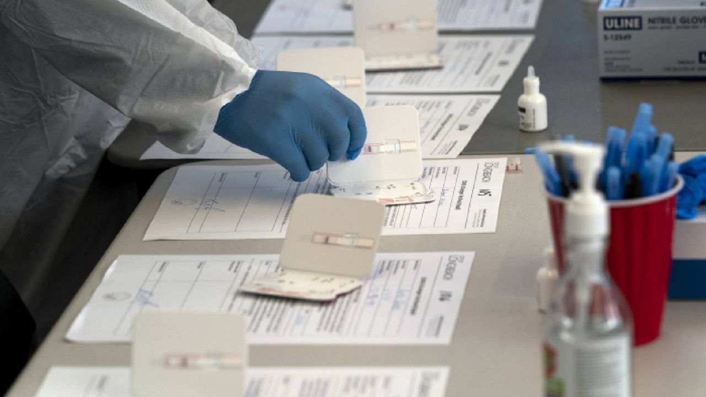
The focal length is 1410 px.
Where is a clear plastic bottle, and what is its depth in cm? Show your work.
Pixel: (587, 329)
Edges: (586, 240), (589, 396)
Span in the image = √((589 - 586)² + (396 - 240)²) = 156 px
Real span ≈ 9.2 cm
Depth = focal length × real span / span in the image = 1410 × 9.2 / 156 = 83.2 cm
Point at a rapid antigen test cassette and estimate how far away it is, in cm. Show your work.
Pixel: (324, 249)
Edges: (267, 294), (376, 203)
Span in the image = √((376 - 267)² + (294 - 203)²) = 142 px
Real span ≈ 11.2 cm
Depth = focal length × real span / span in the image = 1410 × 11.2 / 142 = 111.2 cm
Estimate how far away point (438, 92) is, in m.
1.562
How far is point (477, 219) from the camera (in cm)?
120.5
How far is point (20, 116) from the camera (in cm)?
146.2
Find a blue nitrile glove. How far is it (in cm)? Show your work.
Pixel: (294, 122)
Edges: (220, 110), (365, 133)
Span in the image = √((365 - 220)² + (133 - 110)²) = 147 px
Real span ≈ 13.3 cm
Depth = focal length × real span / span in the image = 1410 × 13.3 / 147 = 127.6 cm
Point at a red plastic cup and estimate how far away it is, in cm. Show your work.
Pixel: (633, 253)
Edges: (615, 202), (658, 334)
Span in the image = √((658 - 615)² + (334 - 202)²) = 139 px
Real span ≈ 9.6 cm
Depth = focal length × real span / span in the image = 1410 × 9.6 / 139 = 97.4 cm
